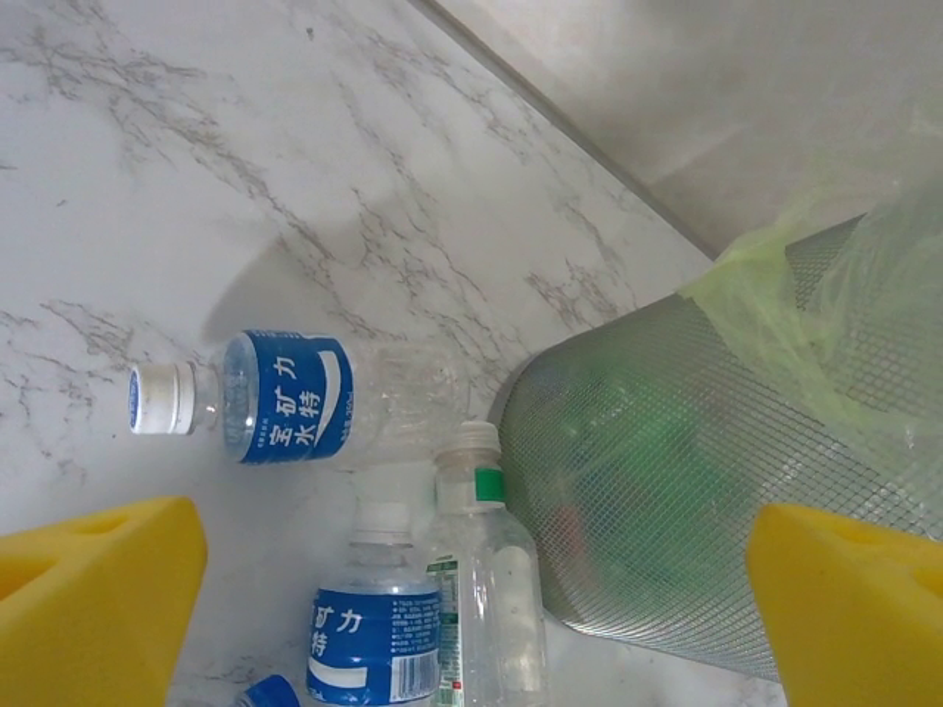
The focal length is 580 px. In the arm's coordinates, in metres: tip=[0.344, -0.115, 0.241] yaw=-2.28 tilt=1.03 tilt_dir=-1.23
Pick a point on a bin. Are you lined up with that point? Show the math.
Bin: at (707, 488)
Going straight down, the gripper lands at: (163, 532)
Error right in the picture ≈ 0.178 m
Error up in the picture ≈ 0.021 m
Picture right, in the arm's axes = (cos(yaw), sin(yaw)) = (cos(-2.28), sin(-2.28)) = (-0.651, -0.759)
Picture up, in the arm's axes = (-sin(yaw), cos(yaw)) = (0.759, -0.651)
Move = error right · picture right + error up · picture up = 0.178 · (-0.651, -0.759) + 0.021 · (0.759, -0.651) = (-0.100, -0.149) m
Goal = tip + move = (0.344, -0.115) + (-0.100, -0.149) = (0.244, -0.264) m
Length of the move = √((-0.100)² + (-0.149)²) = 0.179 m
Lined up (within 0.02 m)? 0.179 ≥ 0.02, so no
